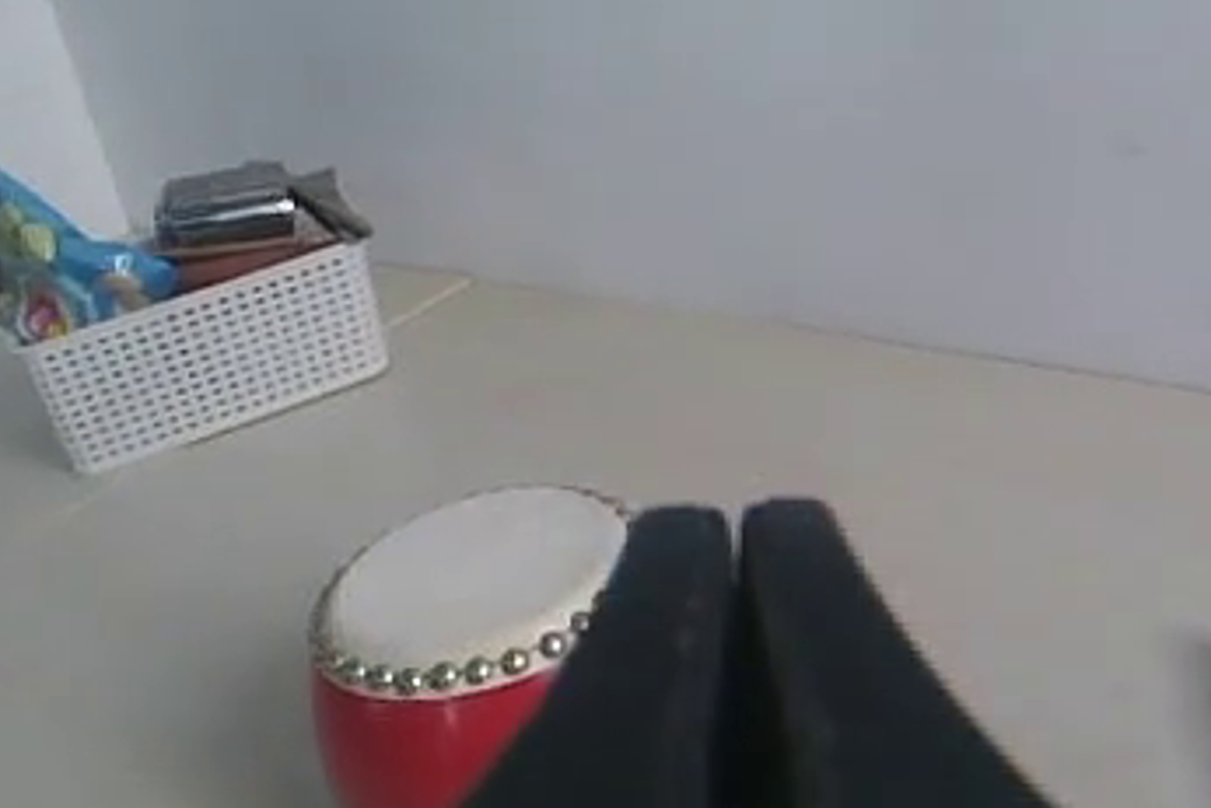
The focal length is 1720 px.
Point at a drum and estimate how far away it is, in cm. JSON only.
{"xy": [446, 631], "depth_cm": 59.3}
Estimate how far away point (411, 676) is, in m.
0.582
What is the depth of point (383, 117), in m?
1.224
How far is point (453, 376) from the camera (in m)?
1.087
